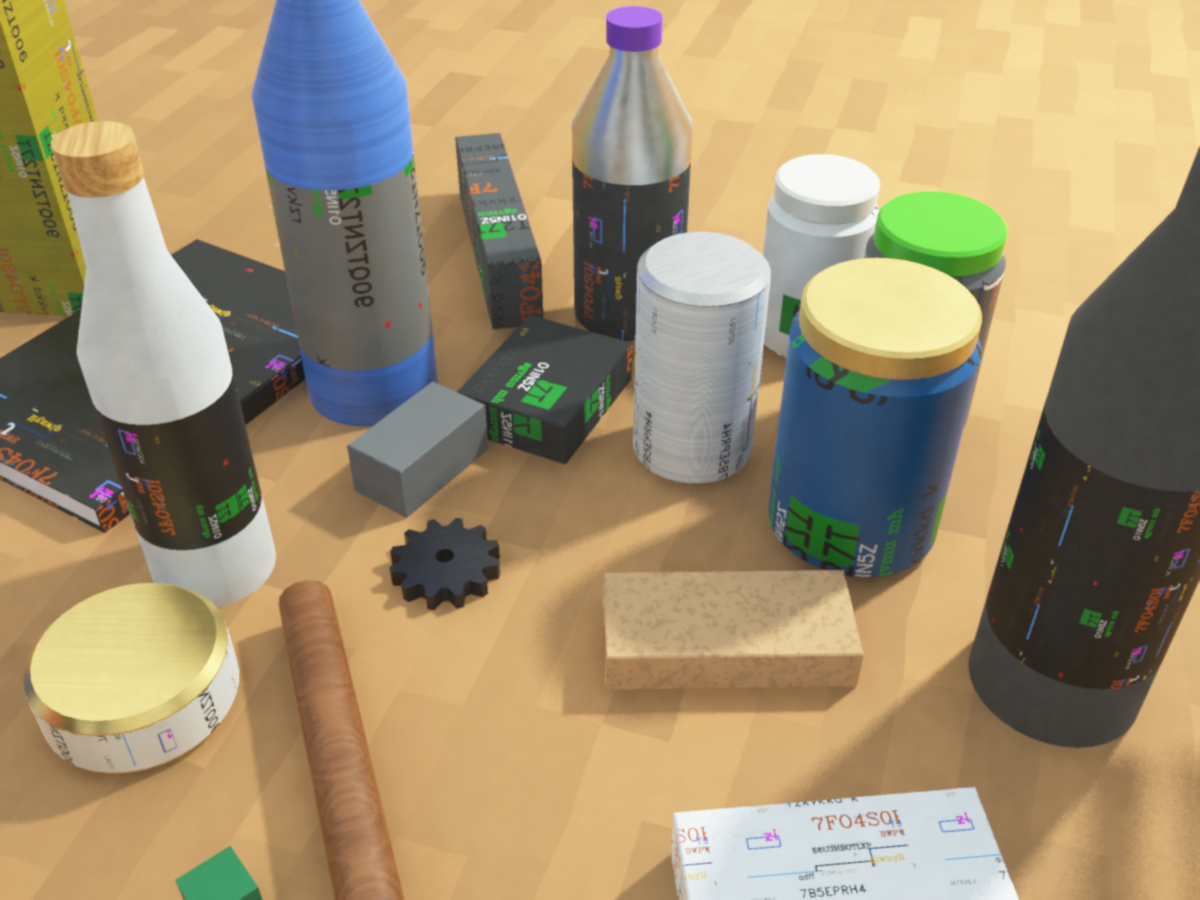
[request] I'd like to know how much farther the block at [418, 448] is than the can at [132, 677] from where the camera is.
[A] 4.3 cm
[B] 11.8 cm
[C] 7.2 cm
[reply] [B] 11.8 cm
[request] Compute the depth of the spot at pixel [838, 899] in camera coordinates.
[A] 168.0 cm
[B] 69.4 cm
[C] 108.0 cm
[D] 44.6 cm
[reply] [D] 44.6 cm
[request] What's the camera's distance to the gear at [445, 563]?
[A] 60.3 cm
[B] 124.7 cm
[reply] [A] 60.3 cm
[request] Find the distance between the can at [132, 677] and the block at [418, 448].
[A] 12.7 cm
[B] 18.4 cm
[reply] [B] 18.4 cm
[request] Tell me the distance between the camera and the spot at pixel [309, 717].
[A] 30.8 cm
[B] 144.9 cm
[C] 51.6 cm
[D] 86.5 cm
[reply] [C] 51.6 cm
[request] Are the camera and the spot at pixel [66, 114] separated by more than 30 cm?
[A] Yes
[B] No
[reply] [A] Yes
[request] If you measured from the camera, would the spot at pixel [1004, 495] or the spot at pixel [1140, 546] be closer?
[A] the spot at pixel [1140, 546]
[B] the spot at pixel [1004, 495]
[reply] [A] the spot at pixel [1140, 546]
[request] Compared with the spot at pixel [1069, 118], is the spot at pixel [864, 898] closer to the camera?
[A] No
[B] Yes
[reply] [B] Yes
